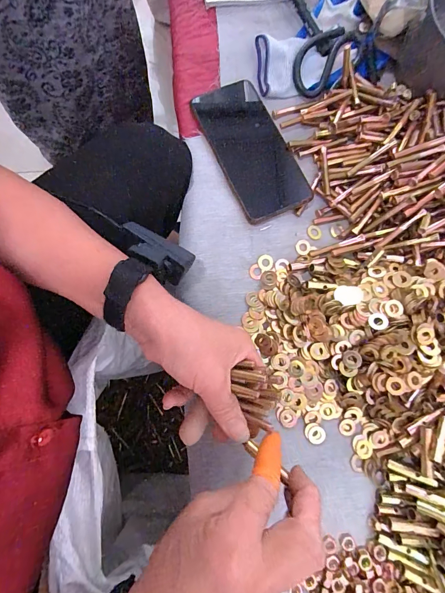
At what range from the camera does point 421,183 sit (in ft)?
1.060

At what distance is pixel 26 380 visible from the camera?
25.6cm

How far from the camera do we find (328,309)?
0.334 metres

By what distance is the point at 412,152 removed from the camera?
32.2 centimetres

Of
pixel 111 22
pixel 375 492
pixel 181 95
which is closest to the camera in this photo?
pixel 375 492

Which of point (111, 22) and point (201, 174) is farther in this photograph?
point (111, 22)

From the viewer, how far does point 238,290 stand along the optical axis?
348mm

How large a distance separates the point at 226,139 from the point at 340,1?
0.766ft

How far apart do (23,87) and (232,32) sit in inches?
11.44

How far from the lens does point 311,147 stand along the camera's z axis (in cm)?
36.4

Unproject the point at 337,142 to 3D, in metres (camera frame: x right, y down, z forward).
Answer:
(0.128, -0.174, 0.361)

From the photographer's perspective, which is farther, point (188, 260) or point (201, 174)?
point (201, 174)

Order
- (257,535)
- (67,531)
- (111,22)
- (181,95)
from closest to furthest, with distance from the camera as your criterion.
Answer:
(257,535)
(67,531)
(181,95)
(111,22)

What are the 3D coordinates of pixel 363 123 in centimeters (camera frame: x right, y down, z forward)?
(15.3, -18.8, 34.8)

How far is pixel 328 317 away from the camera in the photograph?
0.340m

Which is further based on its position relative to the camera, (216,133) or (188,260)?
(216,133)

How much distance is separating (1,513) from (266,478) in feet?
0.592

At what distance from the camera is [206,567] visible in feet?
0.717

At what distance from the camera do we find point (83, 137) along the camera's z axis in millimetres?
526

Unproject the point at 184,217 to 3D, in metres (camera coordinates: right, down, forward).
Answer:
(-0.043, -0.089, 0.361)

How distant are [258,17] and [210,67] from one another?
3.55 inches

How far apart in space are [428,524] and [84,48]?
25.63 inches

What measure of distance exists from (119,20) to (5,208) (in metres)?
0.351
